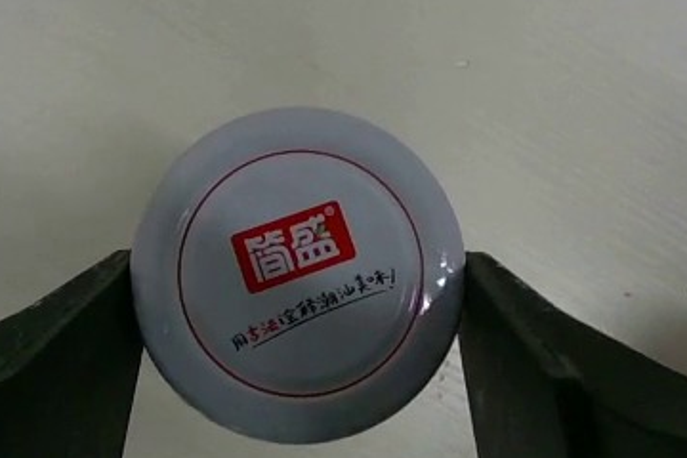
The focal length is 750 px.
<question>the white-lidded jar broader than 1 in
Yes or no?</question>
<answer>yes</answer>
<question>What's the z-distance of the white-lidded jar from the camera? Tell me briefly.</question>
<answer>The camera is 5.3 in from the white-lidded jar.</answer>
